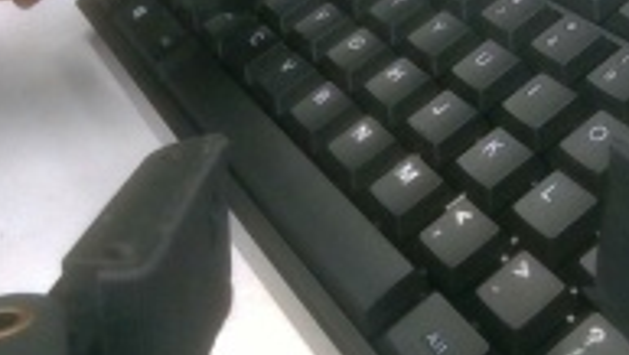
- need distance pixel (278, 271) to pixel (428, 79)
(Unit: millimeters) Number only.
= 63
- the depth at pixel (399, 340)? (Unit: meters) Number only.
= 0.145
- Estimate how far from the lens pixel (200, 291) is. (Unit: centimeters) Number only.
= 8.4
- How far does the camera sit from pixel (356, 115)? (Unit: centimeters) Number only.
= 18.8
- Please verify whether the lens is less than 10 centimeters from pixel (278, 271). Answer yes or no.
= no
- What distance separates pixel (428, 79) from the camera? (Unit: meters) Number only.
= 0.184
